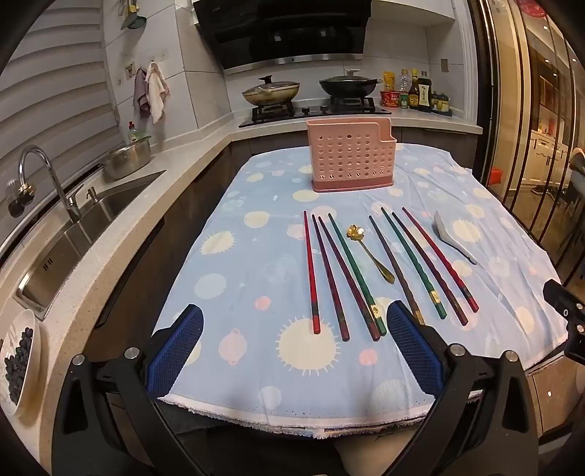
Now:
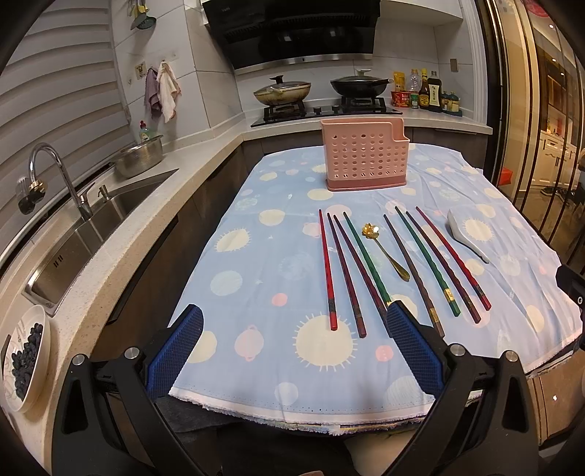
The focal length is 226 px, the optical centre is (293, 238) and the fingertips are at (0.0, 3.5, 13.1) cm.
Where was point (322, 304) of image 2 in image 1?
[305, 307]
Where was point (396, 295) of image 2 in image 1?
[380, 298]
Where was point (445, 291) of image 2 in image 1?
[431, 293]
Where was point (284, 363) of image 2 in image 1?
[267, 367]
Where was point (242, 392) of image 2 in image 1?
[226, 396]
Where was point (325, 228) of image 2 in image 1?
[309, 229]
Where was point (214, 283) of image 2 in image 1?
[199, 286]
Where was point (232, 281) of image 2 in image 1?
[216, 283]
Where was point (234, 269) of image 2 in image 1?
[218, 272]
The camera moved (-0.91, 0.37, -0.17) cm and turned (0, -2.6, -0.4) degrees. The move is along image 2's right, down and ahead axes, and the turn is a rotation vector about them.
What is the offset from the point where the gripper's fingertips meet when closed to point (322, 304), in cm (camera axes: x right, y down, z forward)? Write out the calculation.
Same point in image 1: (305, 307)
Lens distortion: small
With the camera's turn undone = (305, 307) rotated by (0, 2.6, 0.4) degrees = (315, 307)
Shift in x = 315 − 322 = -7 px, too small to triangulate
Depth by eye ≈ 25.9 cm
Right of the camera ≈ 3.5 cm
Down from the camera ≈ 7.9 cm
Offset = (right, down, depth) − fingertips = (3.5, 7.9, 25.9) − (0.0, 3.5, 13.1) = (3.5, 4.4, 12.8) cm
Between the fingers? no
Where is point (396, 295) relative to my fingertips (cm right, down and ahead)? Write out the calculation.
Same point in image 1: (380, 298)
Lens distortion: too large to triangulate
Depth by eye ≈ 25.0 cm
Right of the camera ≈ 12.7 cm
Down from the camera ≈ 7.0 cm
Offset = (right, down, depth) − fingertips = (12.7, 7.0, 25.0) − (0.0, 3.5, 13.1) = (12.7, 3.5, 11.9) cm
Between the fingers? no
